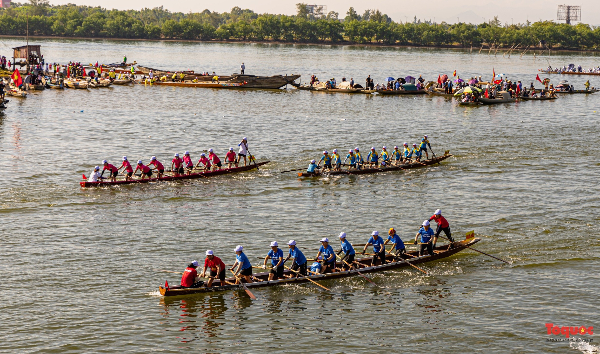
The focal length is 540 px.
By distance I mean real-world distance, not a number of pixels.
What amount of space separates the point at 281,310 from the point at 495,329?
789cm

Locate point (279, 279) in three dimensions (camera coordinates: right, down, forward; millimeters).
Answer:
(-827, 4146, 22039)

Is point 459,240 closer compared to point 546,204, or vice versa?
point 459,240

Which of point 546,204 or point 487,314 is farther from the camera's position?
point 546,204

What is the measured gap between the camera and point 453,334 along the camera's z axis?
1951 cm

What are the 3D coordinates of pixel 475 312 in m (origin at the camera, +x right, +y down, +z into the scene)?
(6.76, 5.24, 21.01)

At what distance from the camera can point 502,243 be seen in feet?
89.1

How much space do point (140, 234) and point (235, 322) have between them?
31.4ft

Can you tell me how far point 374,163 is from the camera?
39.1 m

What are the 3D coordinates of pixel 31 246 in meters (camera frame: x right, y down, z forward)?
(-12.54, 3.25, 25.34)

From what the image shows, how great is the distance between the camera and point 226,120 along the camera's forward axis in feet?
189

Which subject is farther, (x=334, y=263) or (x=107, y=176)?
(x=107, y=176)

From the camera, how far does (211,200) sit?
32481mm

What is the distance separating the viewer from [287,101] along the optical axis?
72903 millimetres

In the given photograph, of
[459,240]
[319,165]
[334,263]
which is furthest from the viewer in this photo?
[319,165]

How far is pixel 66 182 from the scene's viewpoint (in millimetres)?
34622

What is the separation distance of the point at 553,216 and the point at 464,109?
1598 inches

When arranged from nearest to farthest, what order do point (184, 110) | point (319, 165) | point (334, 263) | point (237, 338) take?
point (237, 338)
point (334, 263)
point (319, 165)
point (184, 110)

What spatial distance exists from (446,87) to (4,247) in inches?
2623

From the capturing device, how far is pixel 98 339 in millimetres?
18516

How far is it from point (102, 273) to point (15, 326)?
4.49 metres

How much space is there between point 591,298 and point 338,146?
1053 inches

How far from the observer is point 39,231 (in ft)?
88.4
